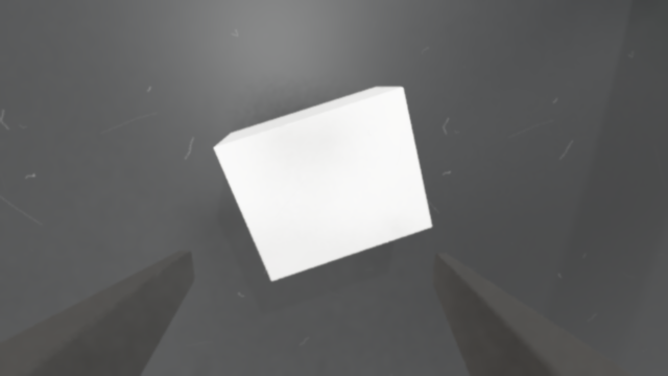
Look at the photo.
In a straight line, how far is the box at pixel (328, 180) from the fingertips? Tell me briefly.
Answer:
It measures 0.077 m.
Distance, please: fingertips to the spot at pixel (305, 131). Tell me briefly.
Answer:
Around 0.084 m to the spot at pixel (305, 131).
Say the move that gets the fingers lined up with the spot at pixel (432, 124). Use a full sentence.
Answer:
Move the gripper 0.083 m to the right and 0.036 m up.
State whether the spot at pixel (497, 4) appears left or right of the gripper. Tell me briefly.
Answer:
Easy: right.
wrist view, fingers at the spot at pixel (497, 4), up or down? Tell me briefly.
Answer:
It's up.
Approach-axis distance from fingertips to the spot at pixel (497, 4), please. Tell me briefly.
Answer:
Approximately 0.146 m.
